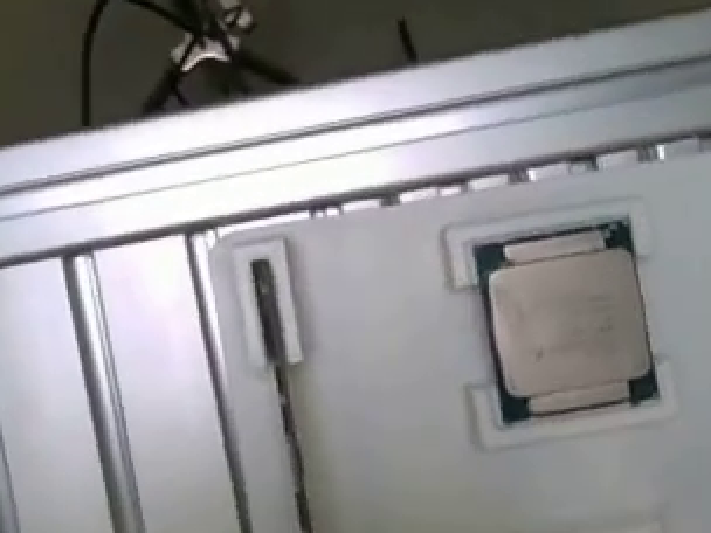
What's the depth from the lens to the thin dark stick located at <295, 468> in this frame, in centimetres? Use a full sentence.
The estimated depth of the thin dark stick located at <295, 468> from the camera is 26.4 centimetres.
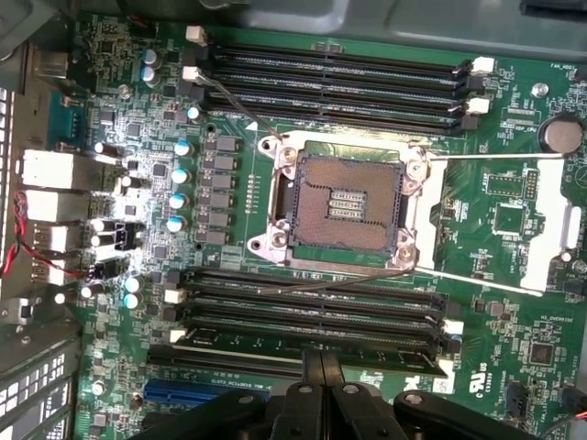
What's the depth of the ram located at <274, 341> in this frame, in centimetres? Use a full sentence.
The estimated depth of the ram located at <274, 341> from the camera is 19.5 centimetres.
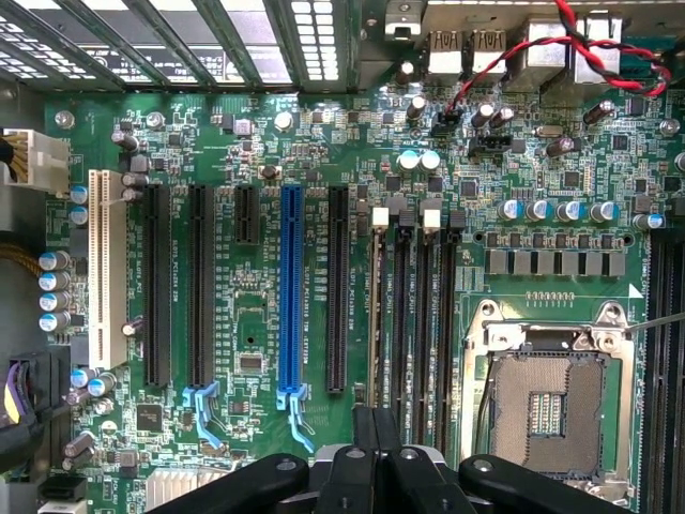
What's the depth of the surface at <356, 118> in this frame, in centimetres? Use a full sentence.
The estimated depth of the surface at <356, 118> from the camera is 19.0 centimetres.
